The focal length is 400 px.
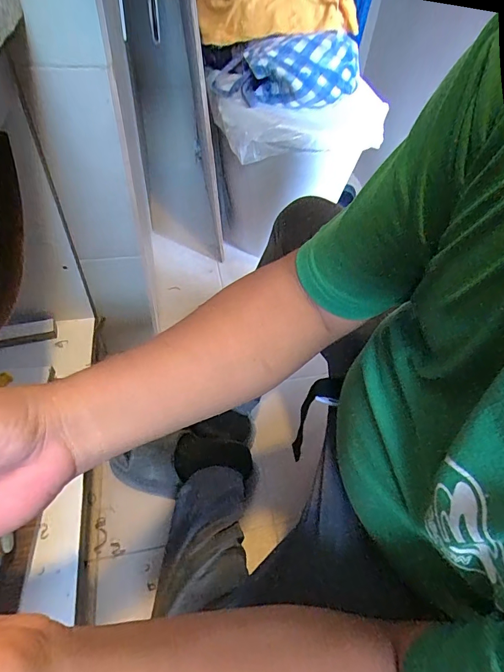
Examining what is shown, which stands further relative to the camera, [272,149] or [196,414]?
[272,149]

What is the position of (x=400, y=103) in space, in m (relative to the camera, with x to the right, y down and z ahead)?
(0.347, -0.544, 0.923)

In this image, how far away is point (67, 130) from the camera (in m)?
0.714

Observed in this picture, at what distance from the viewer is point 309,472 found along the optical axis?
753 mm

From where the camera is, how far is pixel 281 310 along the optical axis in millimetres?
327

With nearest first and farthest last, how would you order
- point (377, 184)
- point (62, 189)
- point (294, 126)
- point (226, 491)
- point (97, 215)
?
point (377, 184) → point (226, 491) → point (294, 126) → point (62, 189) → point (97, 215)

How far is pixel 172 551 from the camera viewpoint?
535mm

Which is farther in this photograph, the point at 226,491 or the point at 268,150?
the point at 268,150

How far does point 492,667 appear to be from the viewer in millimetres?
218

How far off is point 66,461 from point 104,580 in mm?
529

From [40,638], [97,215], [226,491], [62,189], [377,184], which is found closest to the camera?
[40,638]

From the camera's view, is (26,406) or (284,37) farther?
(284,37)

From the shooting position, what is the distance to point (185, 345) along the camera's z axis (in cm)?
29.8

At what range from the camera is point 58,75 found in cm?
55.0

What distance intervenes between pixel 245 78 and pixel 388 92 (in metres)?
0.322

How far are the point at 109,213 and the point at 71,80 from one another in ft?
1.498

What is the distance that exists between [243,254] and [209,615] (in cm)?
105.7

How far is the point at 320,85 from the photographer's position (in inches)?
31.28

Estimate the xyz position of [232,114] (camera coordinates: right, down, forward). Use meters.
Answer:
(-0.043, -0.487, 0.868)

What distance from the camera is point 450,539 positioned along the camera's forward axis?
24.6 centimetres

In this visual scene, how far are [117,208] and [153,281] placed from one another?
0.676 feet

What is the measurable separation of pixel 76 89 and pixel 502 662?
77.9 cm

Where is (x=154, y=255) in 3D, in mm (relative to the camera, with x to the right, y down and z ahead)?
(-280, -229, 1133)
